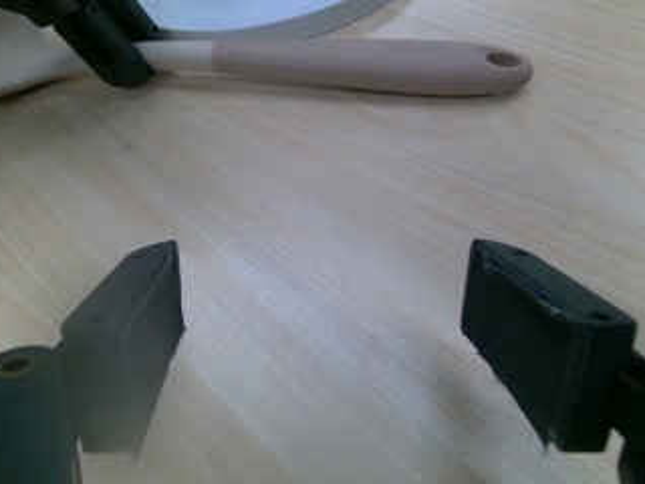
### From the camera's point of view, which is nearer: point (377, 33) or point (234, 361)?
point (234, 361)

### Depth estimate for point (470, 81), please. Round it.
17 centimetres

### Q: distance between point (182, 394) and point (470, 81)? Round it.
15 centimetres

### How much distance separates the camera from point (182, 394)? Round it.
13 centimetres

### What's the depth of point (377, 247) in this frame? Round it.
15 centimetres

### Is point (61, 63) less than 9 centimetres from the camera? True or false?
false

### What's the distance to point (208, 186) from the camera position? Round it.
17 centimetres

